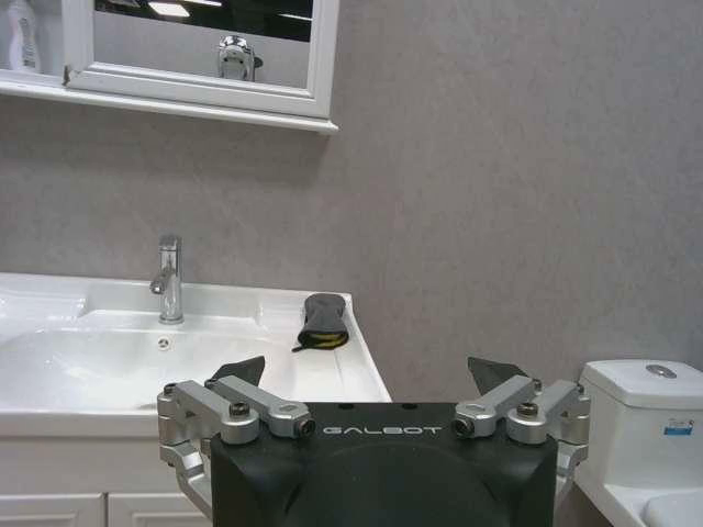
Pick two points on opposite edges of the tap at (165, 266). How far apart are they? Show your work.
Real size ≈ 16.8 cm
Edges: (165, 235), (166, 323)
Size in pixels = √((166 − 165)² + (323 − 235)²) = 88 px
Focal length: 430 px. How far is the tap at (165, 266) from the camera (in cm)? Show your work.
Distance = focal length × real size / size in pixels = 430 × 16.8 / 88 = 82.1 cm
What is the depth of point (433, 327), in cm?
92.1
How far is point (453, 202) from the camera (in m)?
0.860
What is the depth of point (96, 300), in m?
0.806
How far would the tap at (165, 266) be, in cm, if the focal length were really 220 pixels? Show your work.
Distance = focal length × real size / size in pixels = 220 × 16.8 / 88 = 42.0 cm
